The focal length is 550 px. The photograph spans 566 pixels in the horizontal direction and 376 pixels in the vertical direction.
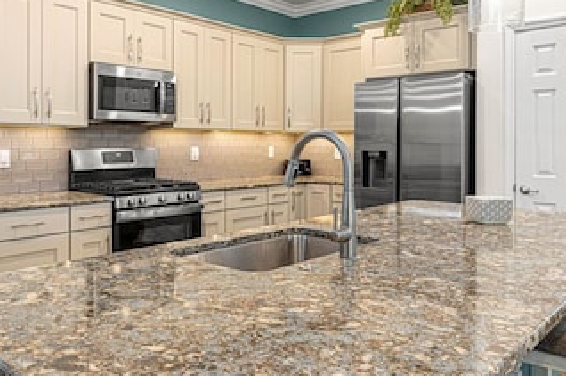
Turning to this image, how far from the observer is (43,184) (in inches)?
149

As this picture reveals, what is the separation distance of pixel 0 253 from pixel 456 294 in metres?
2.60

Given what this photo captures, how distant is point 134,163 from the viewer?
169 inches

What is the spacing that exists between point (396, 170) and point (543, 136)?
1.04m

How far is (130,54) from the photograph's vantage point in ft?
13.0

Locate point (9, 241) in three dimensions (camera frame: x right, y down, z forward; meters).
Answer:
(-1.54, 0.30, 3.03)

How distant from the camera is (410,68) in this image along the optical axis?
4.43m

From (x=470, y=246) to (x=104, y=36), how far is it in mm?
2989

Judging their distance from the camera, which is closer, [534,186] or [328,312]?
[328,312]

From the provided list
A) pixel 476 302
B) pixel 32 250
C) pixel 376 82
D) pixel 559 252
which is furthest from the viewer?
pixel 376 82

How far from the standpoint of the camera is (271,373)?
83cm

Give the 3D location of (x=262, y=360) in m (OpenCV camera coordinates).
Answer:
(-0.03, 0.26, 0.88)

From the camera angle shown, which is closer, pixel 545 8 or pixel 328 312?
pixel 328 312

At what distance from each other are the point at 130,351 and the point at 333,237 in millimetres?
1100

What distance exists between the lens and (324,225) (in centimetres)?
219

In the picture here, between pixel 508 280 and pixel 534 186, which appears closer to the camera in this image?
pixel 508 280

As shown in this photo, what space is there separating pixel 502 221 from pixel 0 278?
189 cm

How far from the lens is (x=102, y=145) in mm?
4120

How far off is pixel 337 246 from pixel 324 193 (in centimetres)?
320

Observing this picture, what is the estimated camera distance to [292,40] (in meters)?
5.45

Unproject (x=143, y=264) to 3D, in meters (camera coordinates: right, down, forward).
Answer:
(-0.39, 0.21, 1.50)

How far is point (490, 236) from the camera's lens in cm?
205

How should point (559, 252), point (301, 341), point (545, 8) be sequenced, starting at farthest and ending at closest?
point (545, 8)
point (559, 252)
point (301, 341)
